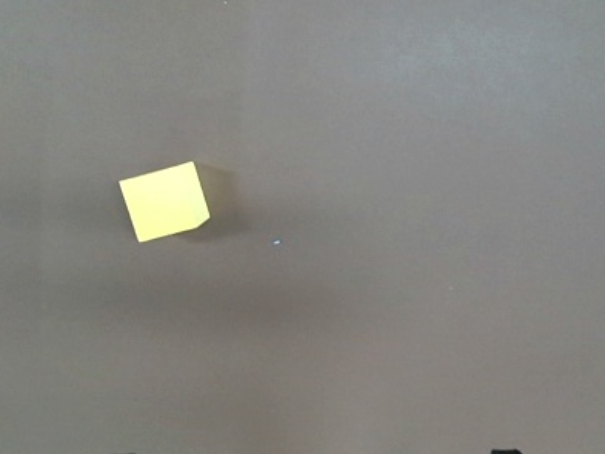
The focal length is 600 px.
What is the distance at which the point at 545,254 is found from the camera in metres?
0.626

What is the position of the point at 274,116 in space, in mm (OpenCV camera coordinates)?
(-27, -114, 624)

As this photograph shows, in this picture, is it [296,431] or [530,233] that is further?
[296,431]

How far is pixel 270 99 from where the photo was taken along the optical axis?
62.2cm

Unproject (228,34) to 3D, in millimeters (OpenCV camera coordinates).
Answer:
(-73, -193, 613)

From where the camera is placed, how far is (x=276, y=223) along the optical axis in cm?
64.6

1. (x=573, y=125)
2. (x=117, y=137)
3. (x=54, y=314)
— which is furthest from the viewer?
(x=54, y=314)

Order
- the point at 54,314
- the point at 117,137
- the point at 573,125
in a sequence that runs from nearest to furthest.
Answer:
the point at 573,125 → the point at 117,137 → the point at 54,314

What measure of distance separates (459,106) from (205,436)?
1.543ft

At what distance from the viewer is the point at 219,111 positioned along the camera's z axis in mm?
629

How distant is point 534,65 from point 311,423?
1.522 feet

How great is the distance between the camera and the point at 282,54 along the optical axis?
2.008ft

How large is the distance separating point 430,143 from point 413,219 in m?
0.081

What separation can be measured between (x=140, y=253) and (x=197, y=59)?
21.5cm

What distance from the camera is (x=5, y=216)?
2.201ft

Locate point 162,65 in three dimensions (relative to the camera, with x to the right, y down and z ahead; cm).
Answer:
(-14.1, -16.4, 62.5)

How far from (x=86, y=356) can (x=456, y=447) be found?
1.441 ft

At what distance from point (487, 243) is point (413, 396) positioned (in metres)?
0.195

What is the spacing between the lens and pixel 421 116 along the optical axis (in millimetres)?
611

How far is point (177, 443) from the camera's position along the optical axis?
707 millimetres

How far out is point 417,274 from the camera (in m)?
0.643

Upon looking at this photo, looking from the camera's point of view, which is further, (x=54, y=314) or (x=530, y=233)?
(x=54, y=314)
